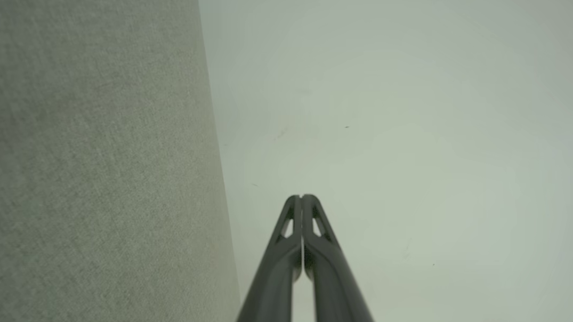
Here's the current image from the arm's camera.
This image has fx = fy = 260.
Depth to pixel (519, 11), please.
The camera is 17.5 in from pixel (519, 11).
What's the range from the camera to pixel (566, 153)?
Roughly 20.8 in.
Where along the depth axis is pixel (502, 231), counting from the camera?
Estimated at 24.0 in.
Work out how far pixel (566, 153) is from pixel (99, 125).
It comes to 32.1 in.
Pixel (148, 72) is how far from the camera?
7.5 in or so.
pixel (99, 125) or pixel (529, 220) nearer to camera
Pixel (99, 125), by the look of it.
